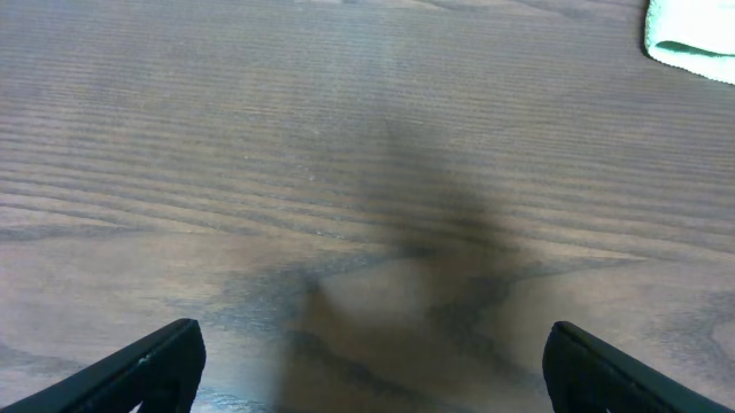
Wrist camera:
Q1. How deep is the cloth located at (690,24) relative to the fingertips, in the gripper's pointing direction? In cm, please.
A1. Along where the gripper points, the separation between its tips and the cloth is 20.8 cm.

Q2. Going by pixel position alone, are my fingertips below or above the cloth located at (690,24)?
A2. In the image, the fingertips are below the cloth located at (690,24).

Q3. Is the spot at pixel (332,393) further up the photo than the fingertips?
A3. No.

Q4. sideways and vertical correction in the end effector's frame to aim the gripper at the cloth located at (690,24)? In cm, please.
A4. The sideways and vertical offset from the gripper's axis to the cloth located at (690,24) is 21.6 cm right and 7.3 cm up.

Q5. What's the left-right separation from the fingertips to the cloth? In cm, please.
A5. The side offset from the fingertips to the cloth works out to 21.6 cm right.

